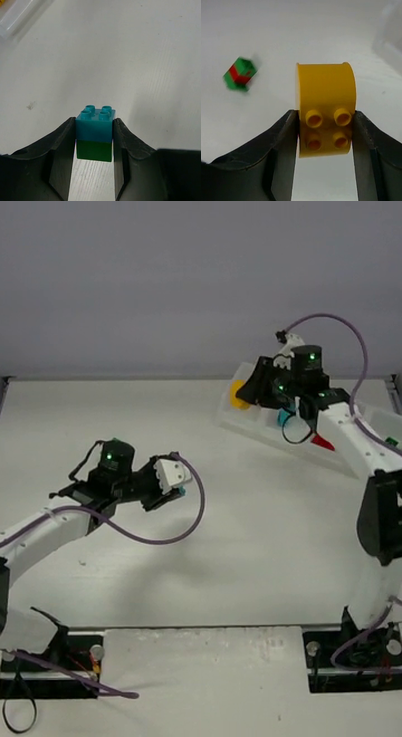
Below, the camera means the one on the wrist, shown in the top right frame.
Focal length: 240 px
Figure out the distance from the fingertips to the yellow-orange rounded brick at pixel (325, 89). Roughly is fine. 1 inch
